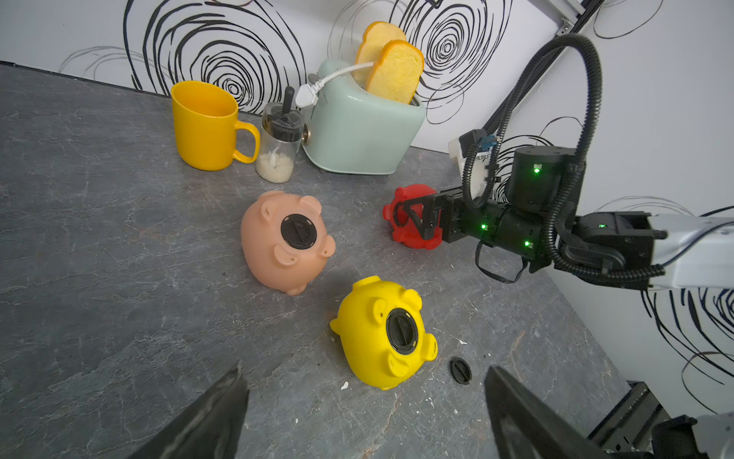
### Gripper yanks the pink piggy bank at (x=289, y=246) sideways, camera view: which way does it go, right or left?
Right

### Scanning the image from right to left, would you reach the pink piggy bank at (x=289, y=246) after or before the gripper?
After

